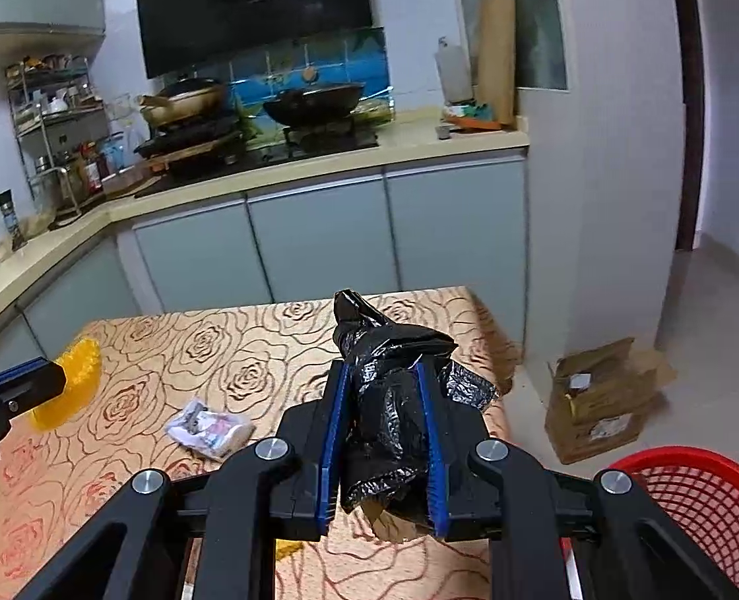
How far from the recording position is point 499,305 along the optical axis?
1.202 metres

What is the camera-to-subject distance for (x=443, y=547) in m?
0.240

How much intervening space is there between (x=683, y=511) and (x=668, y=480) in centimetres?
5.1

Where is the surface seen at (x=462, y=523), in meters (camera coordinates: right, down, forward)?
(0.017, 0.042, 0.066)

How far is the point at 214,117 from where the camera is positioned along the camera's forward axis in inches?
44.15

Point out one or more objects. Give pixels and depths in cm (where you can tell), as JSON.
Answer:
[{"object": "bubble wrap", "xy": [76, 369], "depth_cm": 17.8}, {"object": "crumpled white wrapper", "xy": [210, 428], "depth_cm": 33.1}, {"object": "red basket", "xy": [708, 508]}, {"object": "crumpled black plastic bag", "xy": [385, 415], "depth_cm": 10.4}, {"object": "open cardboard box", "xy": [603, 395], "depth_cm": 86.7}]

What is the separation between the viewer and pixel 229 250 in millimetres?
1061

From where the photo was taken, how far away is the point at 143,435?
0.370 meters

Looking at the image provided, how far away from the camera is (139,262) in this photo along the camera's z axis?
1.064 m

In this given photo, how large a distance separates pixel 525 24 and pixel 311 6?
74.2 centimetres

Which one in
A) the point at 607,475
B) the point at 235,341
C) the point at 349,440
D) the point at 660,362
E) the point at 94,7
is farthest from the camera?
the point at 94,7

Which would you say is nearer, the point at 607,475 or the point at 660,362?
the point at 607,475

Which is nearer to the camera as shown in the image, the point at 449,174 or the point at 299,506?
the point at 299,506

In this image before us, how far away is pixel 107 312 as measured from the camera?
37.83 inches

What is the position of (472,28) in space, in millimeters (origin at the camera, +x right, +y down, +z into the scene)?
(358, -948, 1157)

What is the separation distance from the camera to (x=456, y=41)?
1.272 meters

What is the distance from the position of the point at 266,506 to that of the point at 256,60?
5.165 feet

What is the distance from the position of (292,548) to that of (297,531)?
0.764 feet
